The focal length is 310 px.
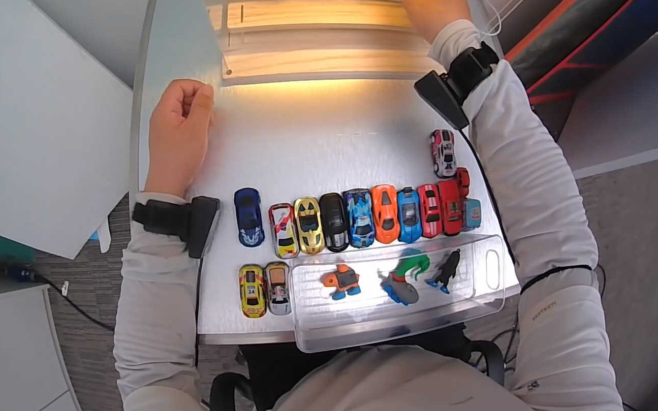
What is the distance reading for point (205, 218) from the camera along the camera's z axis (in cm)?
32.9

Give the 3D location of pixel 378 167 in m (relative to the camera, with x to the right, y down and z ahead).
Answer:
(0.064, -0.048, 0.392)

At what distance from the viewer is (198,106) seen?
30.4cm

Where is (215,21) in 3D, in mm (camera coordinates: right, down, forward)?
(-140, -228, 321)

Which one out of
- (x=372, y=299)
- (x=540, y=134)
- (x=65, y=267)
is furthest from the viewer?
(x=65, y=267)

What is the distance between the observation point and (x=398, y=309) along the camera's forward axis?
1.254 feet

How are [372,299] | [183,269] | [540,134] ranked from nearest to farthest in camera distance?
[540,134] < [183,269] < [372,299]

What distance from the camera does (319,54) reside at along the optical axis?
0.380 meters

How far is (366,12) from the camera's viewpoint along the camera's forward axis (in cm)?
34.9

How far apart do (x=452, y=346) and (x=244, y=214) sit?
466 mm

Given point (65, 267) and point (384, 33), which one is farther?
point (65, 267)

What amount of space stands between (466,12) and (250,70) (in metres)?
0.277

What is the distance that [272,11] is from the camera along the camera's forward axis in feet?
1.082

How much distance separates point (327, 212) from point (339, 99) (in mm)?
146

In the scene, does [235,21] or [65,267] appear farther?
[65,267]

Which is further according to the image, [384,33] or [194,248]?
[384,33]

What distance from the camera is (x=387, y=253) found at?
15.23 inches

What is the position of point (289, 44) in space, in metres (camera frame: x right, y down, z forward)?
(-0.052, -0.215, 0.376)

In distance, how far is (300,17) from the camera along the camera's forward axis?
1.089 feet

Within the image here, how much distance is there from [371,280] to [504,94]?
0.264 metres

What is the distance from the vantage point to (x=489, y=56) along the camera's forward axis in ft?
0.842

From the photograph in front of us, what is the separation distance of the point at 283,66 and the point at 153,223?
9.94 inches

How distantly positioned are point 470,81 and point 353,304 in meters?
0.288
